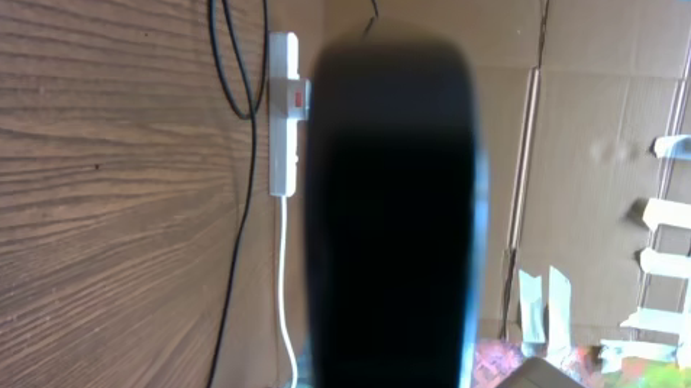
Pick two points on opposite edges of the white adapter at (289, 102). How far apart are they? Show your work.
True size ≈ 20.3 cm
Endpoints: (289, 32), (289, 196)
Size in pixels = 196 - 32 = 164 px
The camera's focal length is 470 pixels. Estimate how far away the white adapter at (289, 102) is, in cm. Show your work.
Depth = focal length × true size / size in pixels = 470 × 20.3 / 164 = 58.2 cm
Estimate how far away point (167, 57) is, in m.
0.33
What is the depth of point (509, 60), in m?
0.98
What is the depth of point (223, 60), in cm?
42.8
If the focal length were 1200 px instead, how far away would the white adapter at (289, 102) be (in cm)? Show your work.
Depth = focal length × true size / size in pixels = 1200 × 20.3 / 164 = 148.5 cm
